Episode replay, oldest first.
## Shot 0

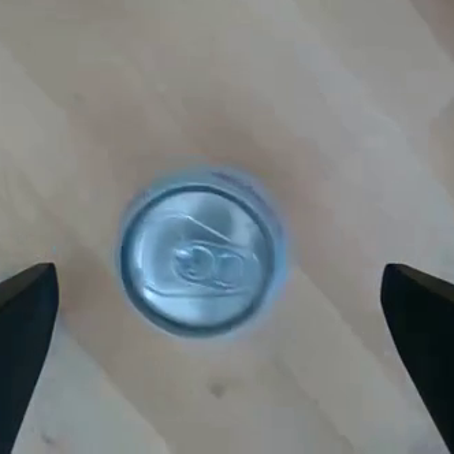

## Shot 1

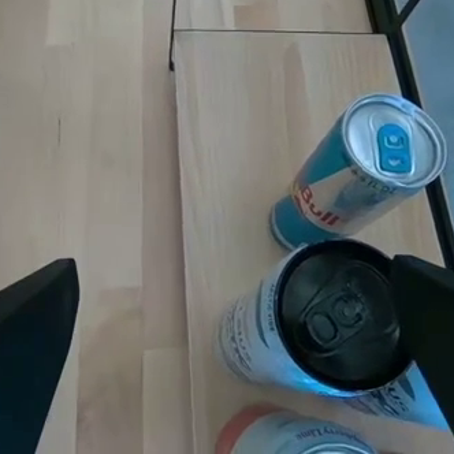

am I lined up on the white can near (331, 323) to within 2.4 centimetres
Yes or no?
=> no
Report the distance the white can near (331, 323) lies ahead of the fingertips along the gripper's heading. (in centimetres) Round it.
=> around 4 centimetres
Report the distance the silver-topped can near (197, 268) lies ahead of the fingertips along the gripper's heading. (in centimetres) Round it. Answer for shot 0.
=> around 15 centimetres
